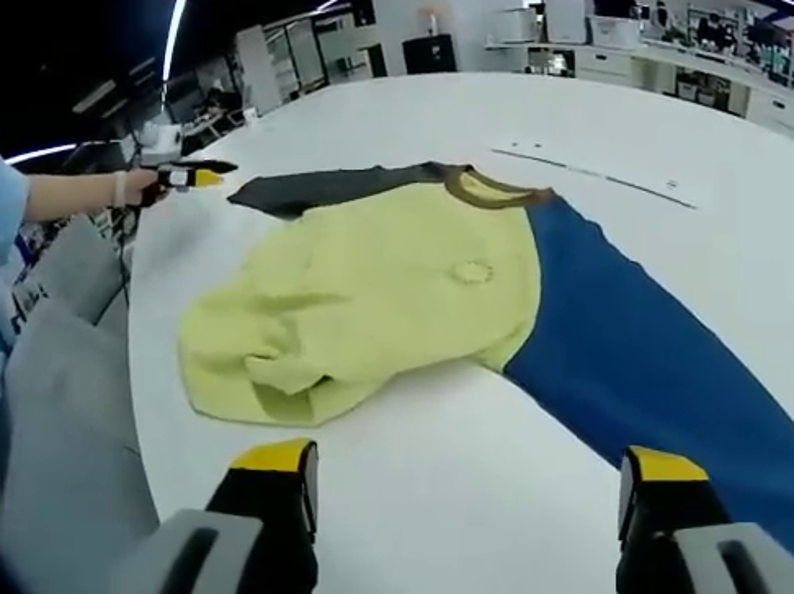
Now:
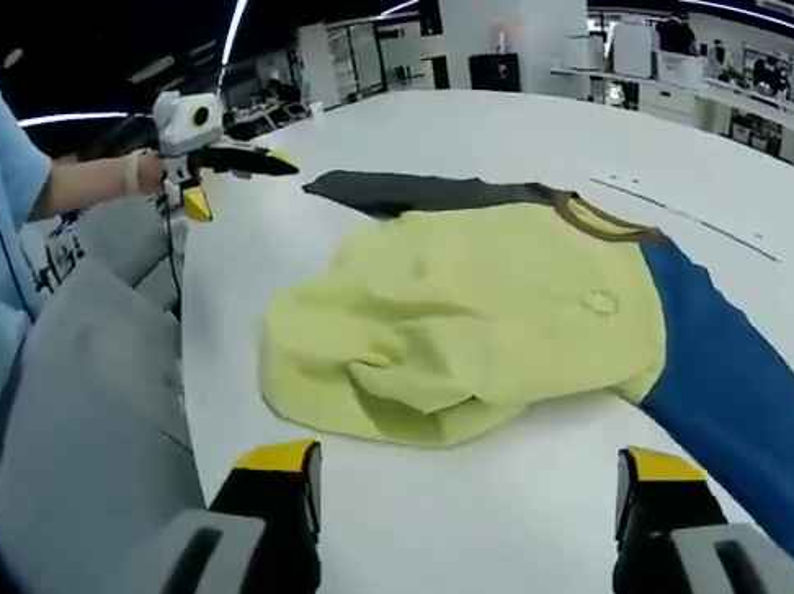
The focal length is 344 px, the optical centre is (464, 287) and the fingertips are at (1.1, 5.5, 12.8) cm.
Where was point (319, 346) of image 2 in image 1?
[218, 345]
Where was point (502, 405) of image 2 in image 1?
[357, 382]
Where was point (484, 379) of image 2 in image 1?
[337, 359]
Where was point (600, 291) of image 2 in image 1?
[475, 260]
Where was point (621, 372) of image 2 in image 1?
[483, 340]
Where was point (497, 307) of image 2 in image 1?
[369, 289]
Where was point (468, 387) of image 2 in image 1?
[324, 368]
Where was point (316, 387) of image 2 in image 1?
[222, 382]
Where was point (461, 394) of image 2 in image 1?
[318, 375]
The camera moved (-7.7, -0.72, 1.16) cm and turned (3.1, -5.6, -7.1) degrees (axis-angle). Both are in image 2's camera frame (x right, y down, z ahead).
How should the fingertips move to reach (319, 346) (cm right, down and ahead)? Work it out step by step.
Match in image 1: (218, 345)
Lens distortion: too large to triangulate
Depth by eye ≈ 23.5 cm
Right of the camera ≈ -10.7 cm
Down from the camera ≈ 4.4 cm
From the fingertips = (right, down, depth) - fingertips = (-10.7, 4.4, 23.5) - (1.1, 5.5, 12.8) = (-11.8, -1.1, 10.7) cm
Would the fingertips close on that exact spot? no
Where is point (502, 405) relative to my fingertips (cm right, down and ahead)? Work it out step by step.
Match in image 1: (357, 382)
Lens distortion: small
Corrected for the turn = (357, 382) rotated by (-3.1, 5.6, 7.1) degrees = (380, 388)
Disparity in x = 380 - 502 = -122 px
Pixels from centre = 380 - 464 = -84 px
Depth = (focal length · move right - pixels from centre · move ahead) / disparity = (344 · (-7.7) - (-84) · 1.16) / (-122) = (-2648.8 - (-97.44)) / (-122) = -2551.36 / (-122) = 20.9 cm
Right of the camera ≈ 2.4 cm
Down from the camera ≈ 7.5 cm
From the fingertips = (right, down, depth) - fingertips = (2.4, 7.5, 20.9) - (1.1, 5.5, 12.8) = (1.3, 2.0, 8.1) cm
Would the fingertips close on that exact spot? no
